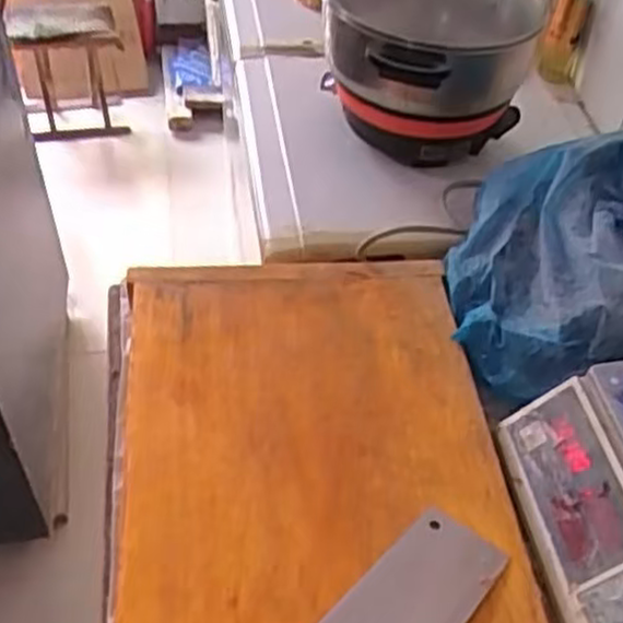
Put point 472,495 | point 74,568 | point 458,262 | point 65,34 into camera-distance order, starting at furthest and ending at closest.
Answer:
point 65,34
point 74,568
point 458,262
point 472,495

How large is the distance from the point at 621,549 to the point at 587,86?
0.889 metres

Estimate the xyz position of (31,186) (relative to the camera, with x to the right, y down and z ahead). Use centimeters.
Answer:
(-76.3, -33.3, 237.3)

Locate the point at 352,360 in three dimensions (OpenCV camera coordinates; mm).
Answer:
(45, 53, 876)

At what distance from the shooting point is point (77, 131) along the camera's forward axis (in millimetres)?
2763

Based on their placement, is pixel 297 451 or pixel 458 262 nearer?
pixel 297 451

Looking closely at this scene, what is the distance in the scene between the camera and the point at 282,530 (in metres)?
0.703

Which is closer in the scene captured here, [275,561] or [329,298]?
[275,561]

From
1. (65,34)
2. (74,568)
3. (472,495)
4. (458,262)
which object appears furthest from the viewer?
(65,34)

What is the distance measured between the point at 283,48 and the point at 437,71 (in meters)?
0.472

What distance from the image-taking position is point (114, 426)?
0.833m

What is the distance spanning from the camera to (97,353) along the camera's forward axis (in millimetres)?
2076

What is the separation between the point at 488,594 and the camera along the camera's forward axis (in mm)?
660

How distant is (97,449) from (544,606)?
4.581 feet

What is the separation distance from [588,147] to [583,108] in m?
0.461

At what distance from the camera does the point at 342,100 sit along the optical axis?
3.864 feet

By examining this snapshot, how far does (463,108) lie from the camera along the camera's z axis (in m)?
1.085

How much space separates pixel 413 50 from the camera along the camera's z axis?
99.5cm

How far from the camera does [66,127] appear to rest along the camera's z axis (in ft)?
9.213

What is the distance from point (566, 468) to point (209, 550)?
341 mm

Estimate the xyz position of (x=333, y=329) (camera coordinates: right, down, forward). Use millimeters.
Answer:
(26, 21, 912)

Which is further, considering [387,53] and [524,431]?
[387,53]

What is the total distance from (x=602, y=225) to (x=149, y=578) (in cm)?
59.1
